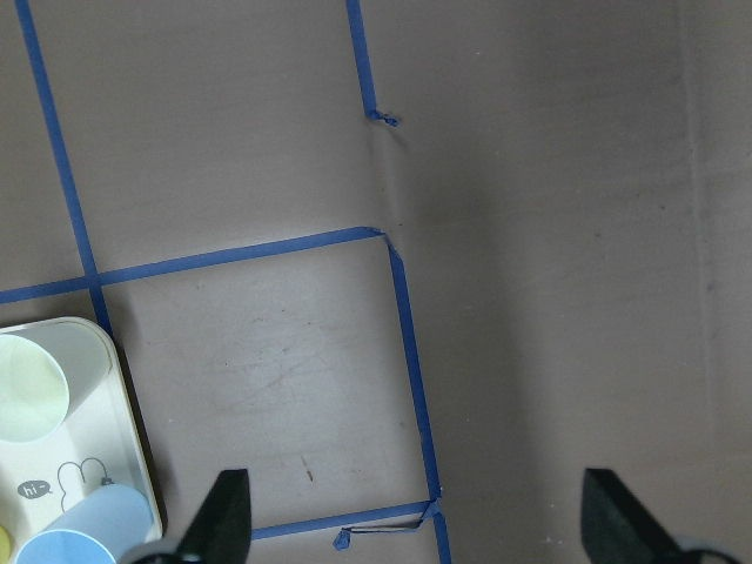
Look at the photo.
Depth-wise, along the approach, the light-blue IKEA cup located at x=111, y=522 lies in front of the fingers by 22.9 cm.
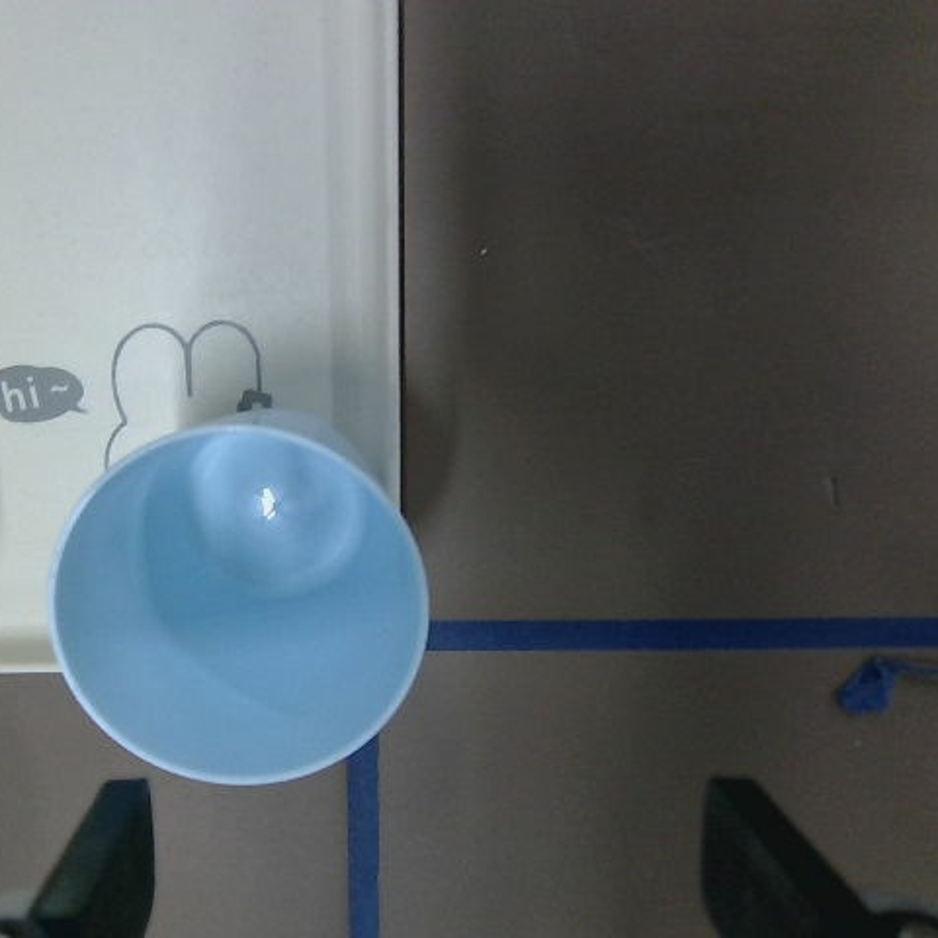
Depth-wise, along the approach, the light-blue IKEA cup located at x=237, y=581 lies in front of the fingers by 10.3 cm.
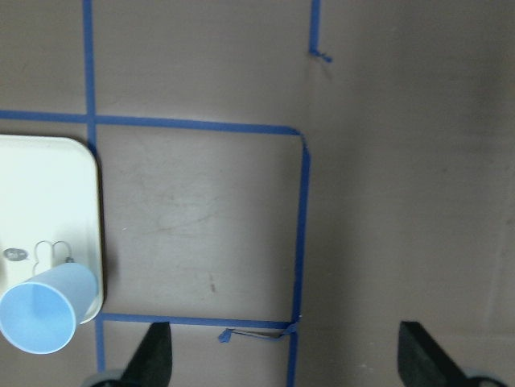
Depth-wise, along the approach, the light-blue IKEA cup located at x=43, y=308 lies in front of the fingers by 21.9 cm.
